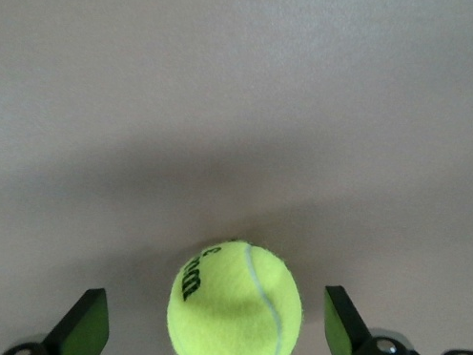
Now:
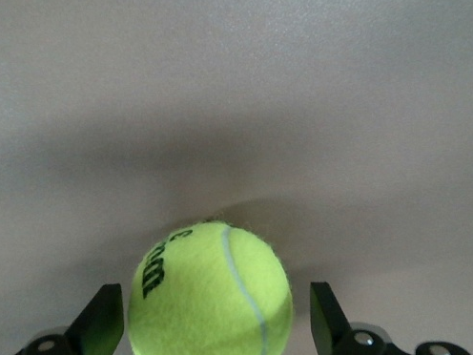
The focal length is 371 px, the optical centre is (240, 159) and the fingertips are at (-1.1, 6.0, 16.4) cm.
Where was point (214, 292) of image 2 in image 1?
[240, 296]
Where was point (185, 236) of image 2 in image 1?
[215, 252]
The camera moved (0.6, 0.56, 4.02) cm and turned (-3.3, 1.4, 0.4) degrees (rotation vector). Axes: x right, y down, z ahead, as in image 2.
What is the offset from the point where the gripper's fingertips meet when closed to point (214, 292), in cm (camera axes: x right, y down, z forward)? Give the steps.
Match in image 1: (240, 296)
Lens distortion: small
With the camera's turn undone = (240, 296) rotated by (3.3, -1.4, -0.4) degrees = (232, 272)
Parallax in y = 272 - 292 = -20 px
Pixels from centre = 272 - 159 = 113 px
Depth = (focal length * move down - pixels from centre * move ahead) / parallax = (371 * 0.56 - 113 * 4.02) / (-20) = (207.76 - 454.26) / (-20) = -246.5 / (-20) = 12.3 cm
Right of the camera = (x - centre x) * depth / focal length = (214 - 240) * 12.3 / 371 = -0.9 cm
Down from the camera = (y - centre y) * depth / focal length = (292 - 159) * 12.3 / 371 = 4.4 cm
Offset = (right, down, depth) - fingertips = (-0.9, 4.4, 12.3) - (-1.1, 6.0, 16.4) = (0.2, -1.6, -4.1) cm
Between the fingers? no
